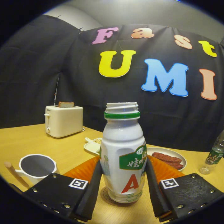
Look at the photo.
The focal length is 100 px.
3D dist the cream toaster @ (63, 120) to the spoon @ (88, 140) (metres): 0.174
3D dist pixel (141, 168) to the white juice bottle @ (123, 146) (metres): 0.043
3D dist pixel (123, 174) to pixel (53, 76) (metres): 1.234
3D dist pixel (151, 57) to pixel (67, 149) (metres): 0.819
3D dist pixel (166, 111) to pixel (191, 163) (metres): 0.407
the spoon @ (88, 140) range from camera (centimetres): 45.4
